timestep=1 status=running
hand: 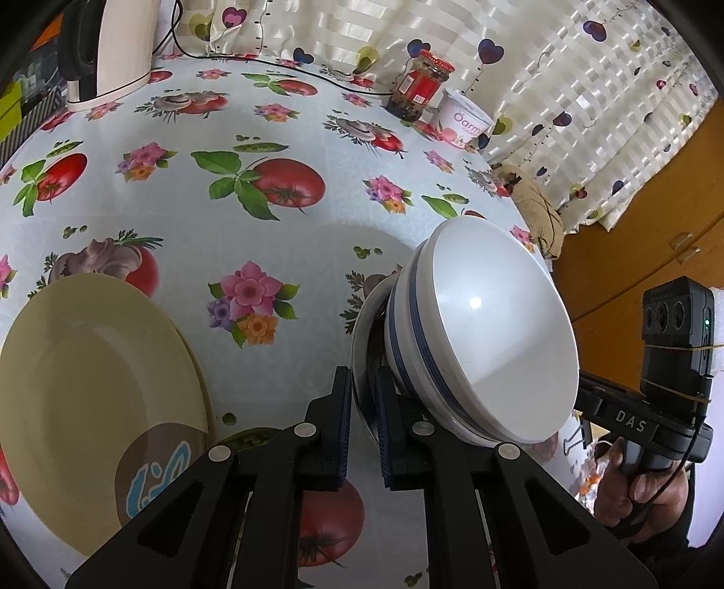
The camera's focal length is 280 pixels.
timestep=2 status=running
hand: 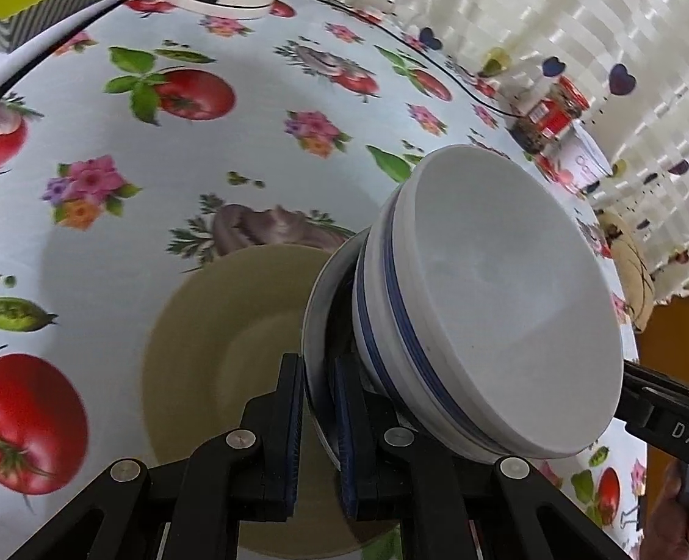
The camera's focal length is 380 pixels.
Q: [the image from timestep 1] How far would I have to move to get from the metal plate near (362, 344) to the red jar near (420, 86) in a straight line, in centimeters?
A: 43.9 cm
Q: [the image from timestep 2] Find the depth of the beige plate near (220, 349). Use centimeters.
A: 15.3 cm
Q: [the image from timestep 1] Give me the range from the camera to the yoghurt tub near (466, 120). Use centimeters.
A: 38.5 cm
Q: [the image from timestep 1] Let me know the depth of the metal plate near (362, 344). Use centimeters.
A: 12.5 cm
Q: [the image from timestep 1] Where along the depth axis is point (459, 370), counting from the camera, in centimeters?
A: 8.0 cm
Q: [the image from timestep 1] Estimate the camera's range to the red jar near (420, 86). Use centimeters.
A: 34.1 cm
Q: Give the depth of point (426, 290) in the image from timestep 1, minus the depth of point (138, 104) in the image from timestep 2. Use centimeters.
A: -12.7 cm
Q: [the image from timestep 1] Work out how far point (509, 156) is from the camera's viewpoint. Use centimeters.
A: 64.4 cm
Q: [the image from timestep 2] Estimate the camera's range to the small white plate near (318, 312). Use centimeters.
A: 12.5 cm
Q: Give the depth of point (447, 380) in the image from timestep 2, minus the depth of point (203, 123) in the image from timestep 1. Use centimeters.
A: -13.1 cm
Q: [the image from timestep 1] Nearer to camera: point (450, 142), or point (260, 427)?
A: point (260, 427)
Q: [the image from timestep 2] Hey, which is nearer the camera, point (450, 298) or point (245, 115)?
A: point (450, 298)
